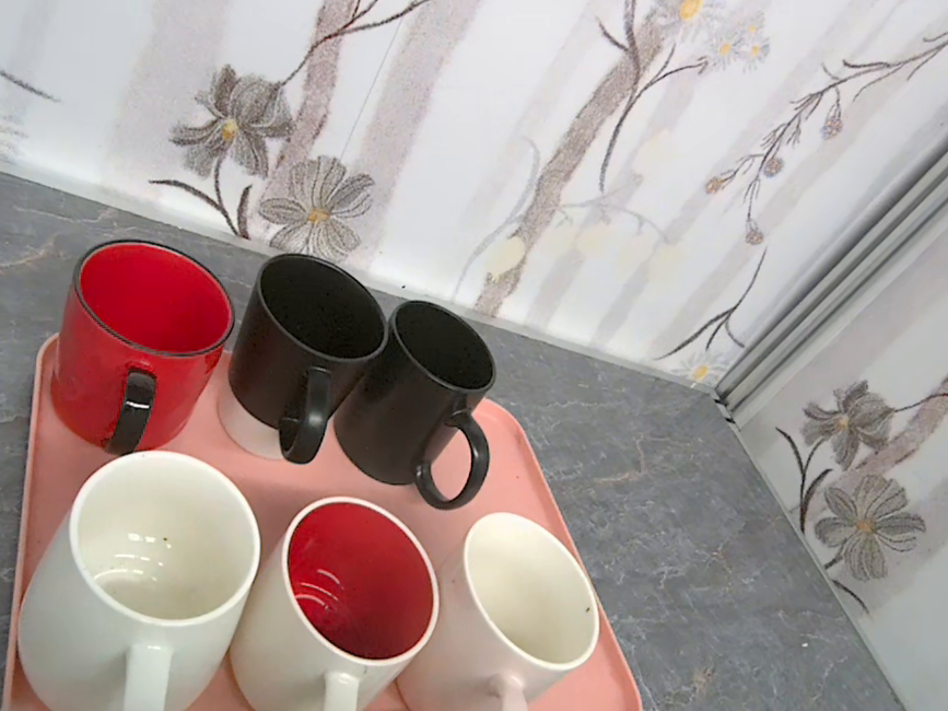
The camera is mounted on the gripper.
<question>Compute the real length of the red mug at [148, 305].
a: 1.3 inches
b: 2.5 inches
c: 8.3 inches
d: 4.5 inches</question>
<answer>d: 4.5 inches</answer>
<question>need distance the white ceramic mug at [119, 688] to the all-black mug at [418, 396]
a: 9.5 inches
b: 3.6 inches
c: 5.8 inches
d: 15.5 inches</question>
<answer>a: 9.5 inches</answer>
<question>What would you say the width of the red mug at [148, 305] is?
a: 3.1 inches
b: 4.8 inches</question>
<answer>a: 3.1 inches</answer>
